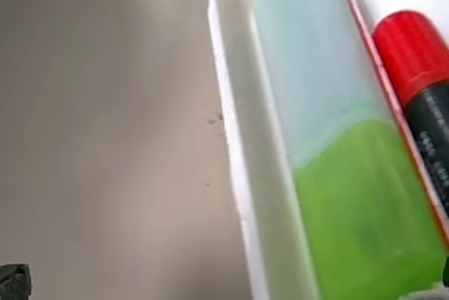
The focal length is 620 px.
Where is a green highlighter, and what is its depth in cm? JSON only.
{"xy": [374, 238], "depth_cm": 10.9}
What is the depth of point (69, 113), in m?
0.168
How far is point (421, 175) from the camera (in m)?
0.123
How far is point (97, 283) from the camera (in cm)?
13.6
